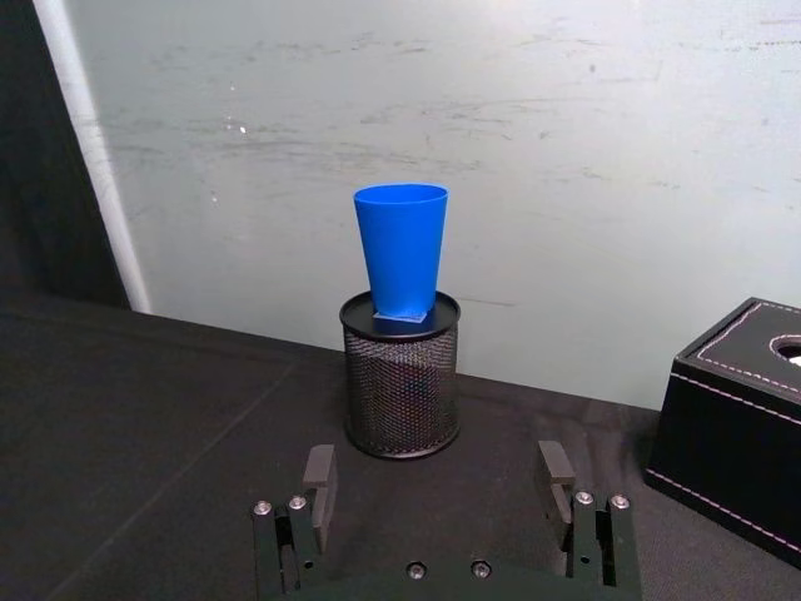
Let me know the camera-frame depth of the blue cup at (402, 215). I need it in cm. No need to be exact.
About 30 centimeters.
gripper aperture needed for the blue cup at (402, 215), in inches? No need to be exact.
About 2 inches.
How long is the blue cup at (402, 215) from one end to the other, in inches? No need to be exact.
About 4 inches.
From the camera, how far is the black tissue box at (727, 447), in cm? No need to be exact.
About 27 centimeters.
